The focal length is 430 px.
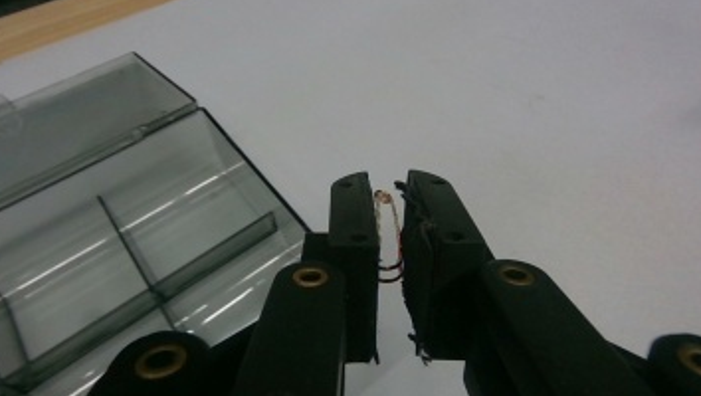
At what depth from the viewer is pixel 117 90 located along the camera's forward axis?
0.911 feet

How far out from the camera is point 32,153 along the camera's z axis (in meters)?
0.25

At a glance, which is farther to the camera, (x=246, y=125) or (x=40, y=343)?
(x=246, y=125)

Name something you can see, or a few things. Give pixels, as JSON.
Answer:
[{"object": "small safety pin", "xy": [385, 228]}]

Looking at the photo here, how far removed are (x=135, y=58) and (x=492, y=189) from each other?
0.25 meters

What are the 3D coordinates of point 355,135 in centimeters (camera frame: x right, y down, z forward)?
(0.3, -3.7, 25.8)

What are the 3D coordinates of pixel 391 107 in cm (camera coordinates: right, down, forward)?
(2.6, -5.7, 27.2)

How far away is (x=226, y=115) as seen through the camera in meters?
0.27

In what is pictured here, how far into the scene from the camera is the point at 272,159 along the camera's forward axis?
248 mm

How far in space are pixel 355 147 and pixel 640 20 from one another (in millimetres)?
253

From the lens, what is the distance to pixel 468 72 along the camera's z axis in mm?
291

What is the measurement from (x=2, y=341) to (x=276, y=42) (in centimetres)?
23.6

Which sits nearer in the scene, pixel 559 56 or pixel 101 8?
pixel 559 56

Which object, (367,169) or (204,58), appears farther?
(204,58)

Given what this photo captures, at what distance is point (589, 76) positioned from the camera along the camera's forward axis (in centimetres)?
29.0

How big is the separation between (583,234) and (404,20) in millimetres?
201

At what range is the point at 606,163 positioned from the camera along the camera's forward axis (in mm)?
247

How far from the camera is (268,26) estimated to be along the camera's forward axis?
1.048ft
